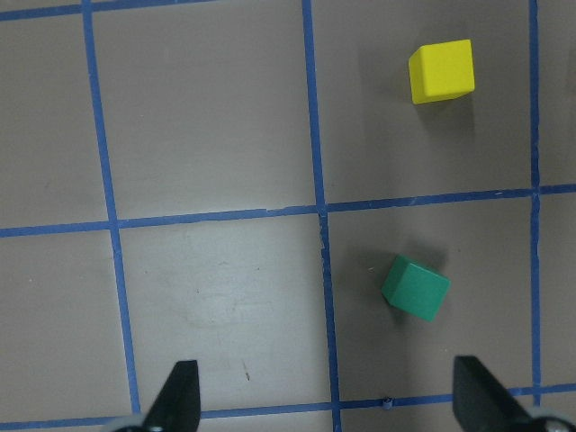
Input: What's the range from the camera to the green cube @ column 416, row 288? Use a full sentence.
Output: The range from the camera to the green cube @ column 416, row 288 is 0.435 m.
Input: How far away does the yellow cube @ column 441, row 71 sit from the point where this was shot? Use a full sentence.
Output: From the lens, the yellow cube @ column 441, row 71 is about 0.413 m away.
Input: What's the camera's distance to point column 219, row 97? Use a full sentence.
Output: Point column 219, row 97 lies at roughly 0.464 m from the camera.
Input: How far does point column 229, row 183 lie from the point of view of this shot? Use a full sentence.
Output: The distance between the lens and point column 229, row 183 is 0.475 m.
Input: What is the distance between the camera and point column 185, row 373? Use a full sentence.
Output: In camera coordinates, point column 185, row 373 has a depth of 0.134 m.
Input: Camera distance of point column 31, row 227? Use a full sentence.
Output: The camera is separated from point column 31, row 227 by 0.483 m.
